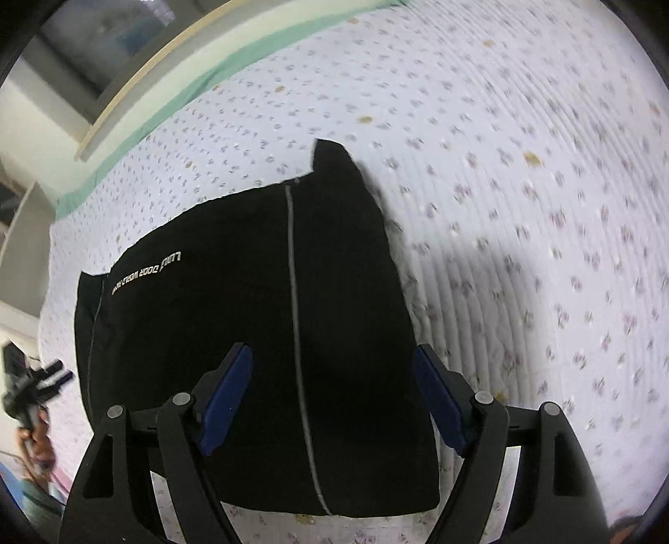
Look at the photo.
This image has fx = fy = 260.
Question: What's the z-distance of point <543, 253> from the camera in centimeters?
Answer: 14.3 centimetres

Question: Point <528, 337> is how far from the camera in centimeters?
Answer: 13.8 centimetres

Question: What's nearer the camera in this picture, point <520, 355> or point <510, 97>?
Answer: Point <520, 355>

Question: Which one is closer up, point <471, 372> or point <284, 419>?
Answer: Point <284, 419>

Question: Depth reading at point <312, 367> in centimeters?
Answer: 14.2 centimetres

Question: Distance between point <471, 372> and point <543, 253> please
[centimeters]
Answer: 10.4 centimetres

